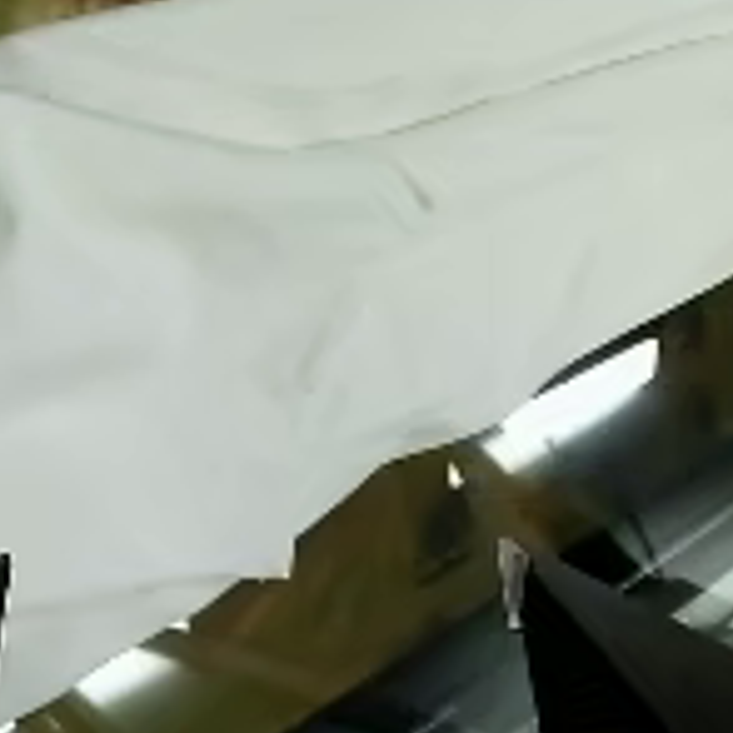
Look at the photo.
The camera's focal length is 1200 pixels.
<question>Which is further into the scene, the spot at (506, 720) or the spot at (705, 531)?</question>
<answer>spot at (705, 531)</answer>
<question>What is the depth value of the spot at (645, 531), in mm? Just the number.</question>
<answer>648</answer>
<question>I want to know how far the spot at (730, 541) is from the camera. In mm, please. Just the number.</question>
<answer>713</answer>
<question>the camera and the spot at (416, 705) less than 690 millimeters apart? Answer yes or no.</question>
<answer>yes</answer>
